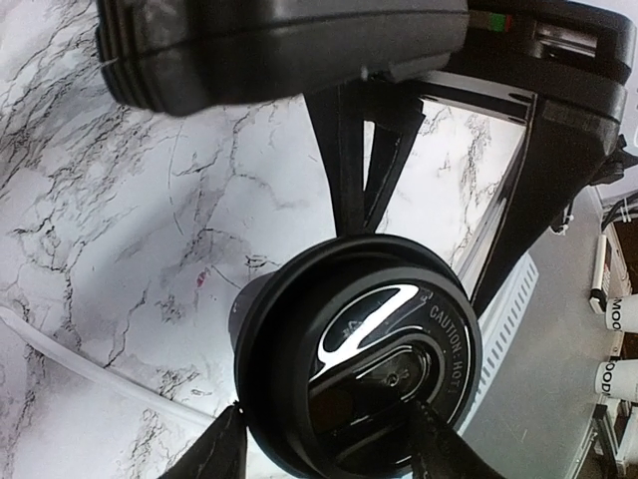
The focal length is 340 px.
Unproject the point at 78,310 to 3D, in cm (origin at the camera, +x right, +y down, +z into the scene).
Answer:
(-14.3, 3.7, 15.6)

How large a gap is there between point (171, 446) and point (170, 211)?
5.75 inches

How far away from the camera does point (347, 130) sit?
0.376 ft

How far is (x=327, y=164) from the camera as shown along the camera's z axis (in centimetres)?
12.2

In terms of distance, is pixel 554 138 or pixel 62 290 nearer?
pixel 554 138

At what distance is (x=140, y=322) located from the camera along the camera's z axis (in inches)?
6.78

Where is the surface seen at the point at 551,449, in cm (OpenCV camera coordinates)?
(33.5, 30.0, 35.7)

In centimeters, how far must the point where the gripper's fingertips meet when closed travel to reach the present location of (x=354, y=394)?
1.2

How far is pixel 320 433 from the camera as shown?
91 mm

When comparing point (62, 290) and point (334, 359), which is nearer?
point (334, 359)

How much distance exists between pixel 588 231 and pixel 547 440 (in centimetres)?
35.0

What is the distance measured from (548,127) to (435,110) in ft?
0.865

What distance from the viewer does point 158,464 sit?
16.2cm

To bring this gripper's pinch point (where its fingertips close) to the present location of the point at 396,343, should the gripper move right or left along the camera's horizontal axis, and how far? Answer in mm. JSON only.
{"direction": "right", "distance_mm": 21}

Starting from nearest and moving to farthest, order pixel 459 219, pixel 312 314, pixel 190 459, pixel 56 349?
1. pixel 190 459
2. pixel 312 314
3. pixel 56 349
4. pixel 459 219

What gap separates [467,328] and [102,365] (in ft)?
0.626

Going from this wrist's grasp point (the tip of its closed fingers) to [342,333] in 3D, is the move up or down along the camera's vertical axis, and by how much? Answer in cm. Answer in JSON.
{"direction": "up", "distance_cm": 2.9}

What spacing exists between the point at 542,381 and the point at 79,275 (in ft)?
1.598

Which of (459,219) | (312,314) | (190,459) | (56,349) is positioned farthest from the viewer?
(459,219)

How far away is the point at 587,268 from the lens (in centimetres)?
44.2

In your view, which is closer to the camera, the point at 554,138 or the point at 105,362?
the point at 554,138

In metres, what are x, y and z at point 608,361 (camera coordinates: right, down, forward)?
(0.529, 0.215, 0.449)

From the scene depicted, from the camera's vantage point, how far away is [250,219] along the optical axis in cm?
20.9

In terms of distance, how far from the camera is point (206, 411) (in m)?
0.182

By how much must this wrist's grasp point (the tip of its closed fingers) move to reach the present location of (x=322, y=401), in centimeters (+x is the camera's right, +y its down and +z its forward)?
(-0.2, -0.8, -0.1)

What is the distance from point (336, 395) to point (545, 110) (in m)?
0.096

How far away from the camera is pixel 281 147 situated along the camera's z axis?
22.5cm
